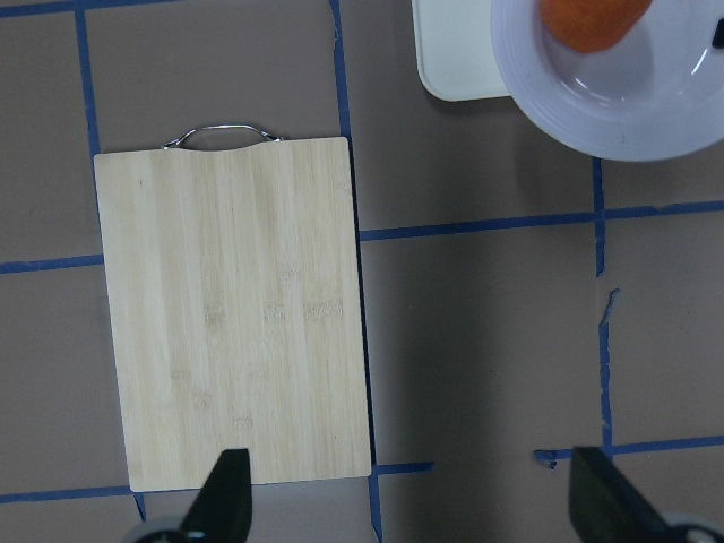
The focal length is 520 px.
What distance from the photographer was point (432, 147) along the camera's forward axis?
19.83 inches

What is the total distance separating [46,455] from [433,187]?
472mm

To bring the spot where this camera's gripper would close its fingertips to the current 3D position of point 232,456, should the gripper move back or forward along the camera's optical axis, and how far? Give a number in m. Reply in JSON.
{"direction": "back", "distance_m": 0.019}

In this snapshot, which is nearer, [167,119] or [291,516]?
[167,119]

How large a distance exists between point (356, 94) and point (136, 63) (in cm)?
21.1

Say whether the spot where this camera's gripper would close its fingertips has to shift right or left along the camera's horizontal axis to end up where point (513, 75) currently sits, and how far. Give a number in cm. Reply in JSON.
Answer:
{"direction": "right", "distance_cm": 9.9}

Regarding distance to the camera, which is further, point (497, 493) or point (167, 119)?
point (497, 493)

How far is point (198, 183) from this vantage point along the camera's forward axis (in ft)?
1.64

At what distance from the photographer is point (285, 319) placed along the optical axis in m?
0.51

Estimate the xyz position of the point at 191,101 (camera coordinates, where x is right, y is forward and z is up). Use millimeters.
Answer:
(-165, 499, 164)

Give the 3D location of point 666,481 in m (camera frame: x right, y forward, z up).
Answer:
(0.309, 0.535, -0.213)

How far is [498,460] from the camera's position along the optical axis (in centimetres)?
53.2

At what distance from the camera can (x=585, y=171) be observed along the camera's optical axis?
503 millimetres

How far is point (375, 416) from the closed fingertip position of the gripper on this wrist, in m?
0.38

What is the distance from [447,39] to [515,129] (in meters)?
0.11

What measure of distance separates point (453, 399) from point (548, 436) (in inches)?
4.08

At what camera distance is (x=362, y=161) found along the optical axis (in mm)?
505

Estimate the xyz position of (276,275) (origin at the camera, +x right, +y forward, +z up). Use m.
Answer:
(-0.085, 0.506, -0.002)

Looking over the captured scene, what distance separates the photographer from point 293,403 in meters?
0.52

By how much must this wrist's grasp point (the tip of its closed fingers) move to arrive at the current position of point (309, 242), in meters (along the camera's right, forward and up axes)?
(-0.066, 0.344, 0.087)

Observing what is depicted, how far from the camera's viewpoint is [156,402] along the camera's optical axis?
516 millimetres

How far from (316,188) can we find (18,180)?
0.29m

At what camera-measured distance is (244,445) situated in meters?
0.52

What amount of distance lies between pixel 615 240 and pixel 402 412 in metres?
0.27
